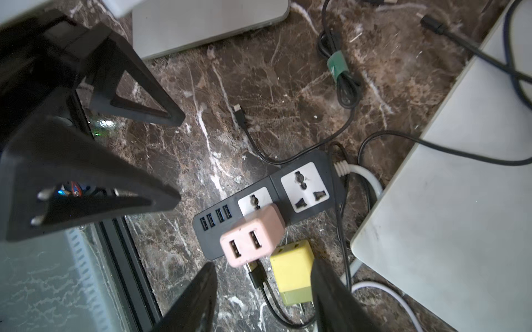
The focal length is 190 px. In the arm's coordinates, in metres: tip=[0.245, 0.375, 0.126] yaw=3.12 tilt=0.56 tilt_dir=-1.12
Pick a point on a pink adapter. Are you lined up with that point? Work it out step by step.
Pink adapter: at (253, 235)
Going straight down, the gripper lands at: (284, 237)
Offset right in the image: about -0.020 m
Offset up in the image: about 0.004 m
Image right, in the arm's axes = (cos(yaw), sin(yaw)) = (cos(3.12), sin(3.12)) = (-1.000, 0.022)
Image up, in the arm's axes = (-sin(yaw), cos(yaw)) = (-0.022, -1.000)
Move = offset right * image right + offset up * image up = -0.020 * (-1.000, 0.022) + 0.004 * (-0.022, -1.000) = (0.020, -0.004) m
Target = tip + move = (0.245, 0.375) + (0.020, -0.004) = (0.265, 0.371) m
Length of the move = sqrt(0.020^2 + (-0.004)^2) = 0.02040 m
Lined up (within 0.02 m)? 0.02040 >= 0.02, so no
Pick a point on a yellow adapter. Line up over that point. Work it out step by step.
Yellow adapter: at (293, 270)
Going straight down, the gripper lands at: (284, 237)
Offset right in the image: about 0.003 m
Offset up in the image: about -0.039 m
Image right, in the arm's axes = (cos(yaw), sin(yaw)) = (cos(3.12), sin(3.12)) = (-1.000, 0.022)
Image up, in the arm's axes = (-sin(yaw), cos(yaw)) = (-0.022, -1.000)
Move = offset right * image right + offset up * image up = 0.003 * (-1.000, 0.022) + (-0.039) * (-0.022, -1.000) = (-0.002, 0.039) m
Target = tip + move = (0.245, 0.375) + (-0.002, 0.039) = (0.243, 0.414) m
Length of the move = sqrt((-0.002)^2 + 0.039^2) = 0.039 m
Lined up already (within 0.02 m)? 0.039 >= 0.02, so no
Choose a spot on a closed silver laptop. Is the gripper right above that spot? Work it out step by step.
Closed silver laptop: at (210, 26)
Going straight down, the gripper lands at: (284, 237)
Offset right in the image: about -0.095 m
Offset up in the image: about 0.207 m
Image right, in the arm's axes = (cos(yaw), sin(yaw)) = (cos(3.12), sin(3.12)) = (-1.000, 0.022)
Image up, in the arm's axes = (-sin(yaw), cos(yaw)) = (-0.022, -1.000)
Move = offset right * image right + offset up * image up = -0.095 * (-1.000, 0.022) + 0.207 * (-0.022, -1.000) = (0.090, -0.209) m
Target = tip + move = (0.245, 0.375) + (0.090, -0.209) = (0.335, 0.166) m
Length of the move = sqrt(0.090^2 + (-0.209)^2) = 0.228 m
Lined up (within 0.02 m)? 0.228 >= 0.02, so no
